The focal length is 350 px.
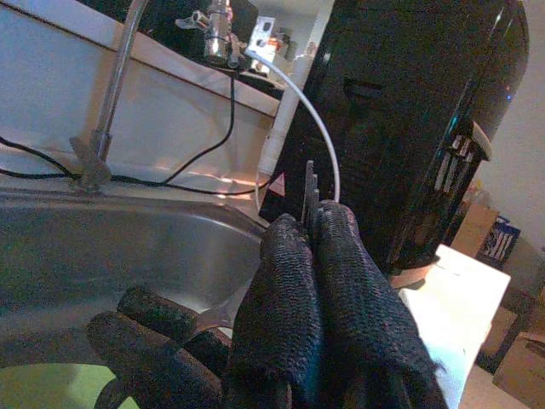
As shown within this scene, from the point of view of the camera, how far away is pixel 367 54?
555mm

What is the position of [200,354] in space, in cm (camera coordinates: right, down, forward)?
(-2.7, 5.3, 12.2)

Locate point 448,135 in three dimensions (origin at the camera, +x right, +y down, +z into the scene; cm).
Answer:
(24.0, -10.1, 47.0)

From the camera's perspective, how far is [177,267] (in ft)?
1.922

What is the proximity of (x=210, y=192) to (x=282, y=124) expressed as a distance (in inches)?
8.25

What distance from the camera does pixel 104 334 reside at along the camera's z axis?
0.107 meters

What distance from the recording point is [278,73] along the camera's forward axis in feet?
1.436

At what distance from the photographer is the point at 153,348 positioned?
0.329 feet

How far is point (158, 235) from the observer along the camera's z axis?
552mm

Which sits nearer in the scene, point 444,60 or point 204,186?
point 444,60

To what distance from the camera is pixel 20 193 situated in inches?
16.16

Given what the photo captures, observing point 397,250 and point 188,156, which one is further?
point 188,156

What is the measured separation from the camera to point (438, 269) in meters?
0.698

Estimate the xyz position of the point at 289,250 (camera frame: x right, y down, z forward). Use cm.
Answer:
(0.3, 0.9, 7.5)

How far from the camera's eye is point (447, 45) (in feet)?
1.559

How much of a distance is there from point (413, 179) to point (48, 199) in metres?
0.495

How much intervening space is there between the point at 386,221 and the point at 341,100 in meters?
0.220

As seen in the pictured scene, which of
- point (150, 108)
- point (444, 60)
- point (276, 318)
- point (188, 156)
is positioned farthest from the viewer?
point (188, 156)

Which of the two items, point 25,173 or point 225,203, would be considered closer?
point 25,173

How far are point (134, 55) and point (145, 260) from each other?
1.026 feet

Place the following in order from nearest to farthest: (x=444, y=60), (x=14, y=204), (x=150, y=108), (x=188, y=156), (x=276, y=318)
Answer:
(x=276, y=318), (x=14, y=204), (x=444, y=60), (x=150, y=108), (x=188, y=156)

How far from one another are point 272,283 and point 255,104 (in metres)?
0.690

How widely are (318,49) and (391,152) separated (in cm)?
24.6
